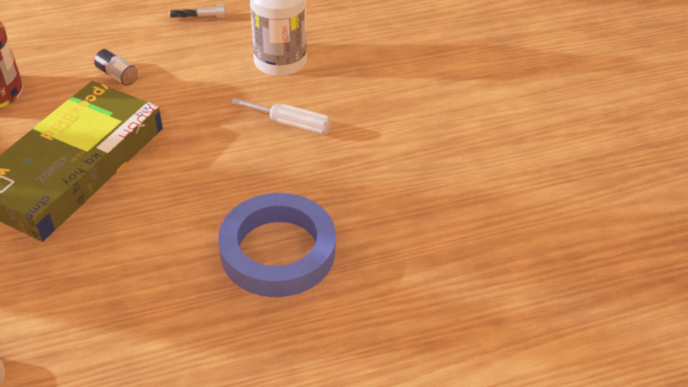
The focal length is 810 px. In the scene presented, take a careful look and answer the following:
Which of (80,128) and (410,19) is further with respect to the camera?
(410,19)

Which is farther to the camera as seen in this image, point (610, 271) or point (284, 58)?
point (284, 58)

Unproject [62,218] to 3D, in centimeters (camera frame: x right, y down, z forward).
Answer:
(-27.8, 2.5, 80.5)

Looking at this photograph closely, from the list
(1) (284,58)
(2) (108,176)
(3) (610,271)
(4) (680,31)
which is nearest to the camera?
(3) (610,271)

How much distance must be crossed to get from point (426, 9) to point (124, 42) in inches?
15.60

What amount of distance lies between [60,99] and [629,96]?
67.0cm

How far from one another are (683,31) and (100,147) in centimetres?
75.4

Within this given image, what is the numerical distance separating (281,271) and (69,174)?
9.56 inches

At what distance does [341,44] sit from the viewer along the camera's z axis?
3.387ft

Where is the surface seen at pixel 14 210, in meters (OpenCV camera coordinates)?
(-0.314, 0.016, 0.775)

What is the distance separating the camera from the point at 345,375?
2.282ft

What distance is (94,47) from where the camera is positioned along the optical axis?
3.330ft

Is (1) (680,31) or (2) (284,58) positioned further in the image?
(1) (680,31)

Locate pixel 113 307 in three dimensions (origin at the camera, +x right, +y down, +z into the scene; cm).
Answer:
(-21.0, 10.4, 73.9)

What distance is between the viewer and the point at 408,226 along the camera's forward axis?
0.818 m

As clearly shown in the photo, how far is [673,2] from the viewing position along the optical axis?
111.9 cm

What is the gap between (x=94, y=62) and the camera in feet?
3.176

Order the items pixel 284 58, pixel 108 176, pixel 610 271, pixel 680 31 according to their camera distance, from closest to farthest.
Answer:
pixel 610 271, pixel 108 176, pixel 284 58, pixel 680 31

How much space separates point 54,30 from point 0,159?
0.912 ft

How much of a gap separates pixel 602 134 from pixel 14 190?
24.82 inches

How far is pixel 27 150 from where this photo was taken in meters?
0.832

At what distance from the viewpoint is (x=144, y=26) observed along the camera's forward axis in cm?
104.9

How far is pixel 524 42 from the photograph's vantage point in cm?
104.4
